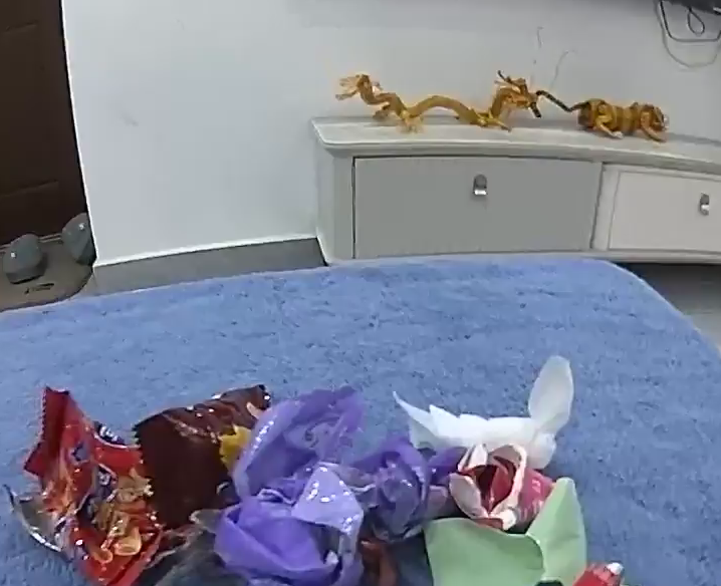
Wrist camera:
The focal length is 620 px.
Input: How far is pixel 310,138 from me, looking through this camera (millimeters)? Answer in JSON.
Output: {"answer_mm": 1499}
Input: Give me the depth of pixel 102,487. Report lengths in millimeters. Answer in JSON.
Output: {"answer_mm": 228}
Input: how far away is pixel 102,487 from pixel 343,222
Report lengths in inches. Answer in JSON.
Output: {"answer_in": 43.8}
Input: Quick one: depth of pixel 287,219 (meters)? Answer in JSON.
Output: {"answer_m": 1.581}
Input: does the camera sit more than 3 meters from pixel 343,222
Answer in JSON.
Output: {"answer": false}
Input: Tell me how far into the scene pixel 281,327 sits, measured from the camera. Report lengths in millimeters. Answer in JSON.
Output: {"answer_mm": 403}
